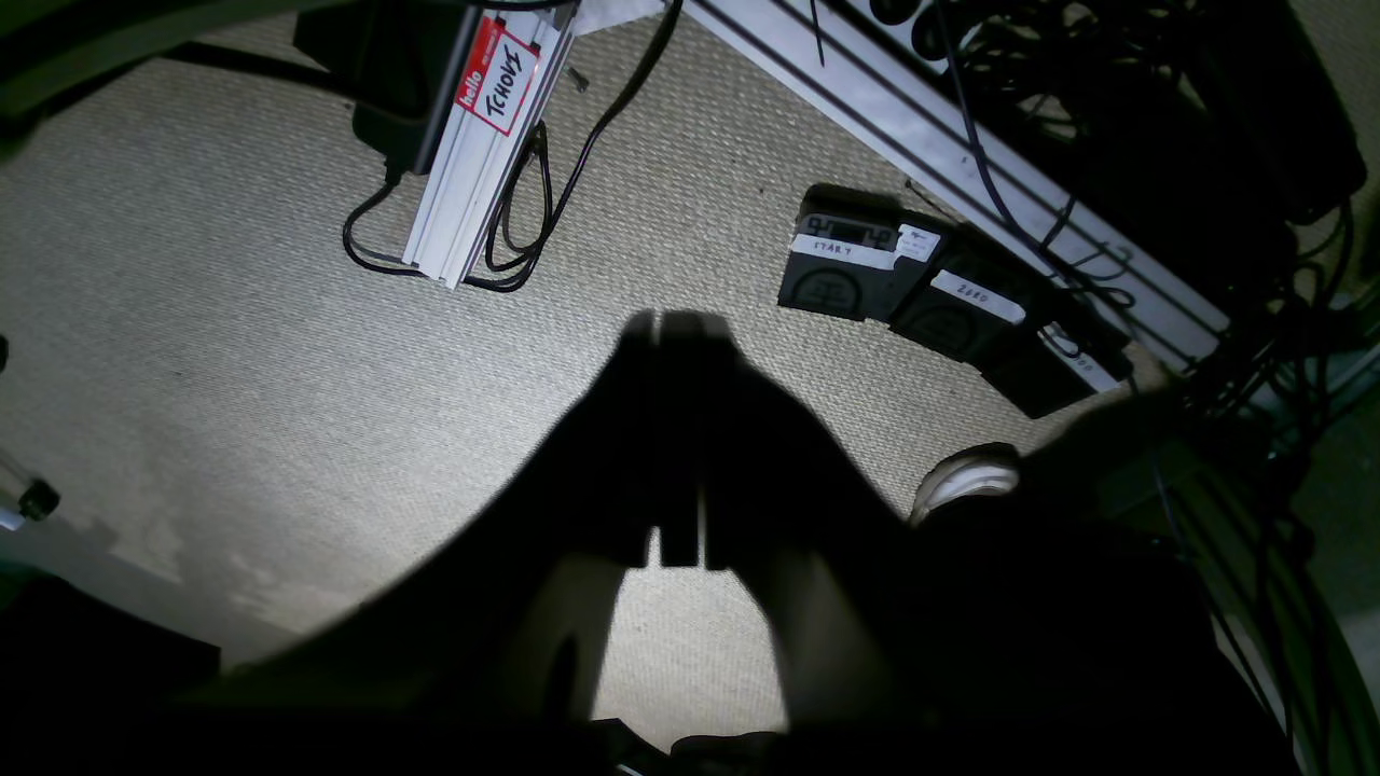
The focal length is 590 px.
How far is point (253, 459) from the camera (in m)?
0.924
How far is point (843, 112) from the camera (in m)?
0.472
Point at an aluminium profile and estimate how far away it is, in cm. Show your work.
Position in the image: (484, 141)
Edge pixels: (447, 118), (522, 150)
Span in the image = √((522 − 447)² + (150 − 118)²) = 82 px
Physical span ≈ 6.5 cm
Distance from the camera = focal length × physical span / span in the image = 590 × 6.5 / 82 = 46.8 cm
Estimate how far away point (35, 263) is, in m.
0.723
